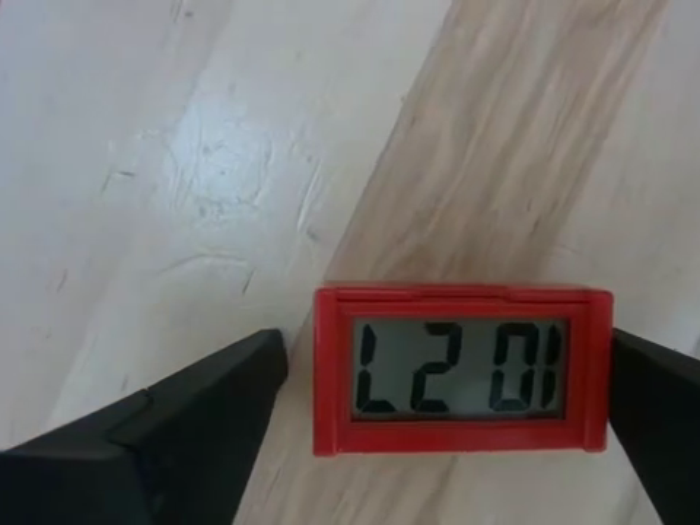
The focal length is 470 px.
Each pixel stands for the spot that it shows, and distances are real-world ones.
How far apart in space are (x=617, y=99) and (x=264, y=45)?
0.079m

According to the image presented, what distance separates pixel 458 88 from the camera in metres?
0.102

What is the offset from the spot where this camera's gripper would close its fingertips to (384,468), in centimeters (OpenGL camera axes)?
(-1.3, -2.8, -0.2)

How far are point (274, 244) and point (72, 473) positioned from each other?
62 mm

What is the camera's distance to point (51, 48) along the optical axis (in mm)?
105

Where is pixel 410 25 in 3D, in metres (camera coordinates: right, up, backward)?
(0.013, 0.051, -0.101)

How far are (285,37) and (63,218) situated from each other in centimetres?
6.2

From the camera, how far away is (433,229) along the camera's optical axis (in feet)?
0.343

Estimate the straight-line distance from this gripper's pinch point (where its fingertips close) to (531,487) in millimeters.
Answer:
41

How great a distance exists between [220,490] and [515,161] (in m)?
0.087

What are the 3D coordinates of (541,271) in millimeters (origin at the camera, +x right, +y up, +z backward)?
(44, -2, -104)

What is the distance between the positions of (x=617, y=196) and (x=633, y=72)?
0.028 m

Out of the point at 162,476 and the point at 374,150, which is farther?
the point at 374,150

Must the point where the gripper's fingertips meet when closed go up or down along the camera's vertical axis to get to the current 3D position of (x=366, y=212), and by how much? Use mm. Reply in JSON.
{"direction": "up", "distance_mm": 31}

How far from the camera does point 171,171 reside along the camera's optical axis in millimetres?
106

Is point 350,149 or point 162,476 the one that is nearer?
point 162,476

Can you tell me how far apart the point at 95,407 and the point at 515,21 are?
4.99 inches

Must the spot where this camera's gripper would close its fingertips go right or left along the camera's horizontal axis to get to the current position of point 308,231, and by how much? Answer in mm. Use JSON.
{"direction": "left", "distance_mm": 30}

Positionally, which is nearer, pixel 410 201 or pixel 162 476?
pixel 162 476

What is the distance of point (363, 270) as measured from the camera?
10.6 cm

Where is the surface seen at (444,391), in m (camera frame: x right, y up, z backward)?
(0.019, -0.026, -0.094)

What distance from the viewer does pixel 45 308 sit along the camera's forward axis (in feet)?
0.360

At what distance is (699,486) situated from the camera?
6.8 cm

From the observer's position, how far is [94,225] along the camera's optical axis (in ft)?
0.354

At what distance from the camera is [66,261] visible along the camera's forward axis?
0.109 metres
